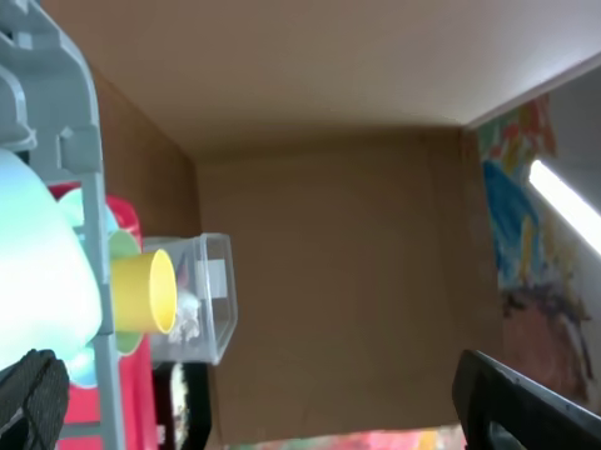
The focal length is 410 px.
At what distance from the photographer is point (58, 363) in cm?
8.8

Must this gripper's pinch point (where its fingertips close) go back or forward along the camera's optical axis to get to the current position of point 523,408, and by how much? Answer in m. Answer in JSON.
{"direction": "back", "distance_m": 0.021}

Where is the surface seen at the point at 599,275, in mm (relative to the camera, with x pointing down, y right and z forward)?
(320, 1872, 2731)

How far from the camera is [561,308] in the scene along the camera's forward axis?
8.907 ft

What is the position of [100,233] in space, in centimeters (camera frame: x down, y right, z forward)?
(0.5, -11.5, 22.4)

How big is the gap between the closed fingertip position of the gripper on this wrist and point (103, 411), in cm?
17.3

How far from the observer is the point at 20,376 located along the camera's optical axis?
7.3 cm

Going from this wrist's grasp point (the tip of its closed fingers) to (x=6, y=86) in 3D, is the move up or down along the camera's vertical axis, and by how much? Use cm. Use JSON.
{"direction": "up", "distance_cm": 11.3}

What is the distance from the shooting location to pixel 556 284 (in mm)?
2717

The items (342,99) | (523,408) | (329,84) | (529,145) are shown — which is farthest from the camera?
(529,145)

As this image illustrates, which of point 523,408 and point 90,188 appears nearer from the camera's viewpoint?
point 523,408

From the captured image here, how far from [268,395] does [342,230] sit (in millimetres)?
489

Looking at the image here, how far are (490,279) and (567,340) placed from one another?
2052 mm

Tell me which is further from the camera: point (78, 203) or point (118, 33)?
point (118, 33)

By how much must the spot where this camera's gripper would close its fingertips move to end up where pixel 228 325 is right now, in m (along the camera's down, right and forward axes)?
(0.162, -0.131, 0.687)

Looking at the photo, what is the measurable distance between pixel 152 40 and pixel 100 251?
0.321 meters

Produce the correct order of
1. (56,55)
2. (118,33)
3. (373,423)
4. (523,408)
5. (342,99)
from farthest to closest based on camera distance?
(373,423) > (342,99) > (118,33) > (56,55) > (523,408)

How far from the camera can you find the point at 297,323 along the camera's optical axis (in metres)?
1.102

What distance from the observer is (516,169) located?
8.964 ft

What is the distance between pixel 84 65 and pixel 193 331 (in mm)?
390

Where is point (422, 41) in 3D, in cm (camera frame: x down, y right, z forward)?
(-24.1, 15.9, 54.8)

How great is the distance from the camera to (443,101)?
82.3 centimetres

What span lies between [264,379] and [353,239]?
449 mm

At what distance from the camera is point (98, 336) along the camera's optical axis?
21.9 centimetres

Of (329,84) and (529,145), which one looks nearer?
(329,84)

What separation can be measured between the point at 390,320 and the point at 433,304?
0.412ft

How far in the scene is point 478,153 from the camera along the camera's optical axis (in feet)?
3.686
